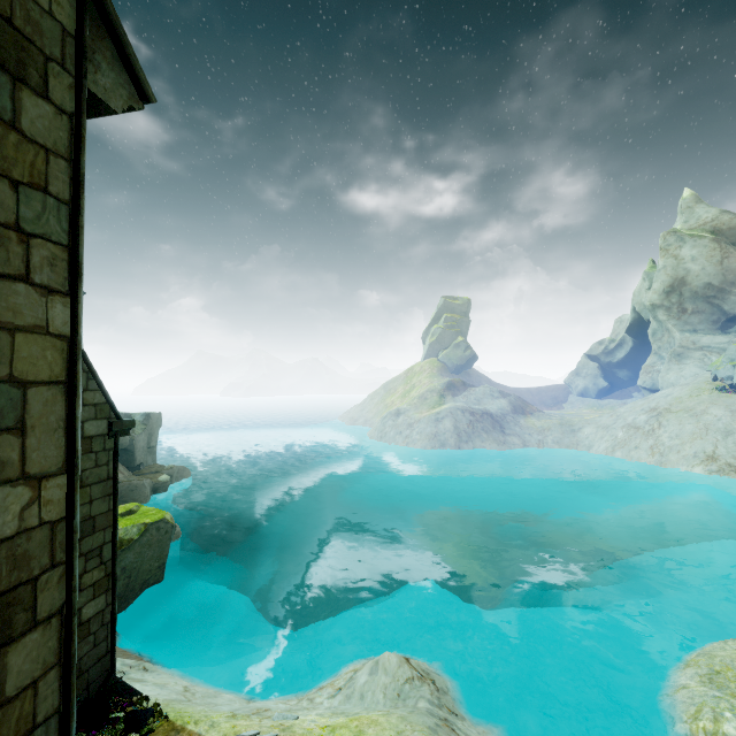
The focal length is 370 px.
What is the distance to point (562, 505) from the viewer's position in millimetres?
30688

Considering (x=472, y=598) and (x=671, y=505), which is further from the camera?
(x=671, y=505)

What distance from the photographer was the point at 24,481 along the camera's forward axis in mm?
2117

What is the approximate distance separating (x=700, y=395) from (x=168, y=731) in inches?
1806

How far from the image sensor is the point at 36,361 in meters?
2.19

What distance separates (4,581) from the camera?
1998 mm

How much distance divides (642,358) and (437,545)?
53822 millimetres

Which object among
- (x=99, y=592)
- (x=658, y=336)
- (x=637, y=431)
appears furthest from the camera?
(x=658, y=336)

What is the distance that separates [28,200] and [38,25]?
1114 mm

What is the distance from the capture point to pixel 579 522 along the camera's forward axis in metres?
28.8

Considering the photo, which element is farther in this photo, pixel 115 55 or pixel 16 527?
pixel 115 55

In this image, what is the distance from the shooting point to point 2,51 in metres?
2.06

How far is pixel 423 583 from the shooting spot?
1441 centimetres

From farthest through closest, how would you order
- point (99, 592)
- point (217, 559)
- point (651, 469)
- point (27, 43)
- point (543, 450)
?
1. point (543, 450)
2. point (651, 469)
3. point (217, 559)
4. point (99, 592)
5. point (27, 43)

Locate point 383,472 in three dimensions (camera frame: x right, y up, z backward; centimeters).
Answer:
(168, -1124, -3975)

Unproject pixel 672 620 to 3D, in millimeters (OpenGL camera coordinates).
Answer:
(10371, -8606, -12547)

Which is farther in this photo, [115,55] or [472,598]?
[472,598]

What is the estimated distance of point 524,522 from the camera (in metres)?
31.4

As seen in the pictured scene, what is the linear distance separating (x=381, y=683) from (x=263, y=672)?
370 centimetres

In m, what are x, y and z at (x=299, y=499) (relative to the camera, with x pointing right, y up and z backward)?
(-8.10, -15.59, -43.56)

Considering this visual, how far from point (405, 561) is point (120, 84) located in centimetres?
3286

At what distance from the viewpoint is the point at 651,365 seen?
49.0 m

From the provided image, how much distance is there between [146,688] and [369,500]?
93.1 ft
